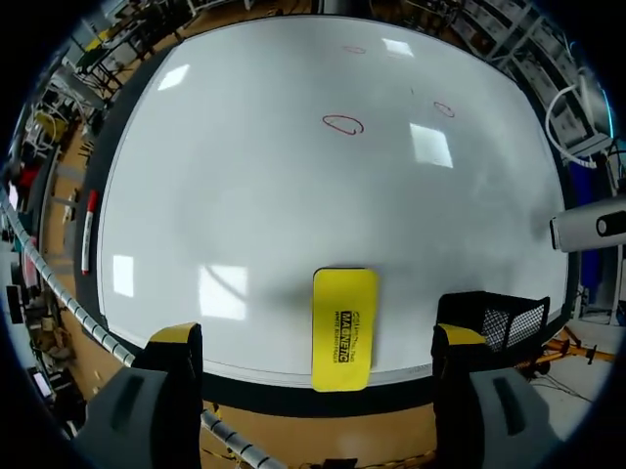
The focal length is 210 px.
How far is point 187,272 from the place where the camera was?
175mm

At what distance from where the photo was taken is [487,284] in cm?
17.8

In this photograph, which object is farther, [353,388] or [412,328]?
[412,328]

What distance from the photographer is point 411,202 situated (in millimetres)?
185

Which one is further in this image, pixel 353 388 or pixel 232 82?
pixel 232 82

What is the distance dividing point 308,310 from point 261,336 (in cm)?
5.2

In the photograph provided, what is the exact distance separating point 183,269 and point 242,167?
119 mm

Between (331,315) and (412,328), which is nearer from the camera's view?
(331,315)

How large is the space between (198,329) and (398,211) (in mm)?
183

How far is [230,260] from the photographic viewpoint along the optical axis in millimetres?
177

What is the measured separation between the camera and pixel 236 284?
0.175m

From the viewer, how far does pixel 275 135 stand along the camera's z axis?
190 mm

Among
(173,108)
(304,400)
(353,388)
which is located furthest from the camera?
(173,108)

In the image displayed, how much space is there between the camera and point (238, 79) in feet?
0.651

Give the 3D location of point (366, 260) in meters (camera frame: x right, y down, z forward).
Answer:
(0.043, 0.019, 0.179)

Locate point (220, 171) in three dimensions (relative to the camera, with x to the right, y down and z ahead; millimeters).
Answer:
(-99, -69, 185)

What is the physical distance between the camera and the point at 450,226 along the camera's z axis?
0.602ft

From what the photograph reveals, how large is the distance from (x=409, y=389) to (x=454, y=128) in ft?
1.058

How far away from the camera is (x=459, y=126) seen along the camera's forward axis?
19.7 cm

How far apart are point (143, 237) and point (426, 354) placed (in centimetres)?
34.2

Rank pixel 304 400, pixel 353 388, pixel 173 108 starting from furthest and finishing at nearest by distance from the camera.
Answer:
pixel 173 108 → pixel 304 400 → pixel 353 388

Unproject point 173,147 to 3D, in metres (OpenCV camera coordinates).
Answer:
(-0.177, -0.113, 0.188)

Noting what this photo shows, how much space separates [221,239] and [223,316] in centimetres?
7.3
